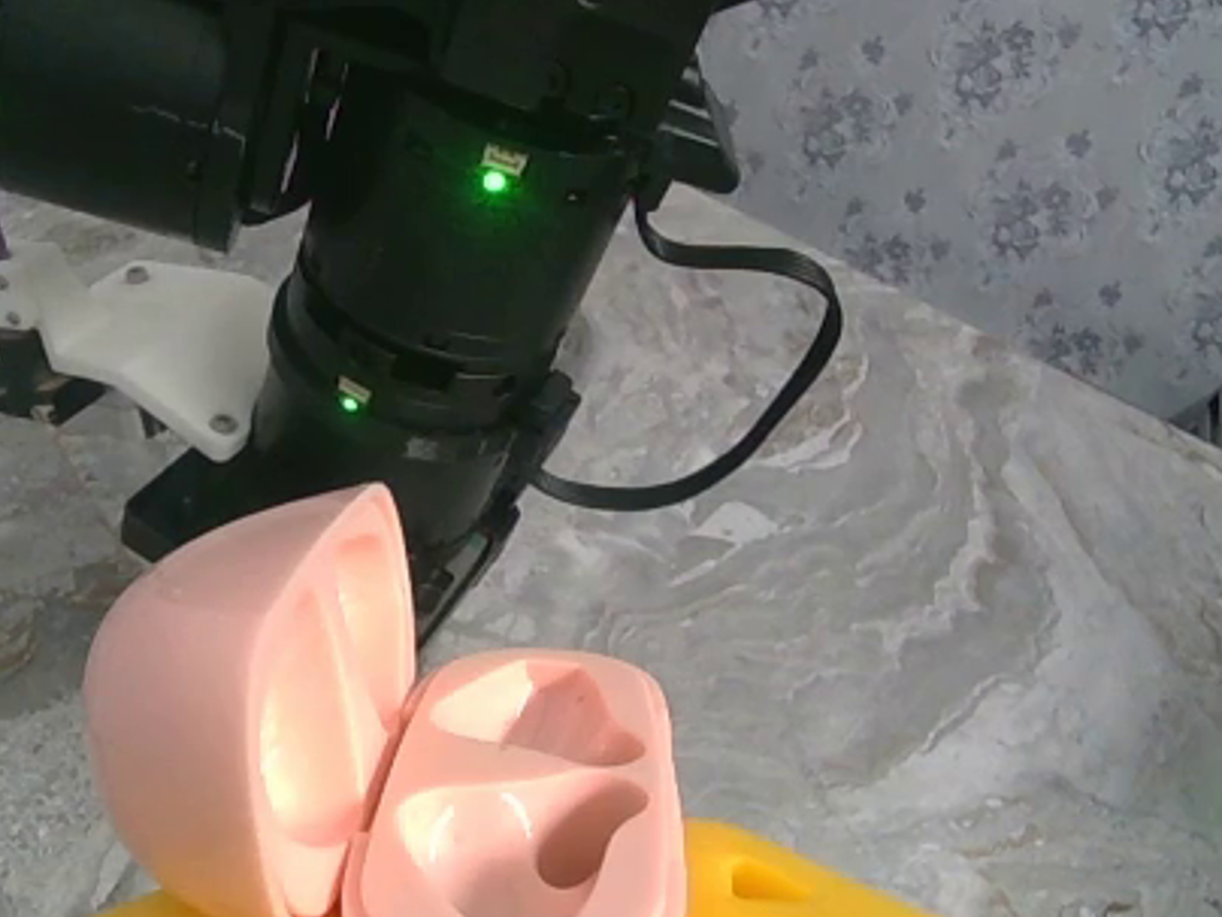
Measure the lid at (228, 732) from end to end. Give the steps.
Actual span ≈ 2.8 cm
Endpoints: (170, 888), (318, 498)
Span in pixels = √((318 - 170)² + (888 - 498)²) = 417 px
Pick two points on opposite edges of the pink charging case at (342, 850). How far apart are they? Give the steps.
Actual span ≈ 3.3 cm
Endpoints: (152, 873), (677, 811)
Span in pixels = √((677 - 152)² + (873 - 811)²) = 529 px
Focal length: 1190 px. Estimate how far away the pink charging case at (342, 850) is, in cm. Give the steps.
Distance from the camera = focal length × actual span / span in pixels = 1190 × 3.3 / 529 = 7.4 cm
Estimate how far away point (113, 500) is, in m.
0.379
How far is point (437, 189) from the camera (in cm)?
20.1
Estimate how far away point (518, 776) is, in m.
0.079
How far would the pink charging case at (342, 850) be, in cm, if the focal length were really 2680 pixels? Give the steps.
Distance from the camera = focal length × actual span / span in pixels = 2680 × 3.3 / 529 = 16.7 cm
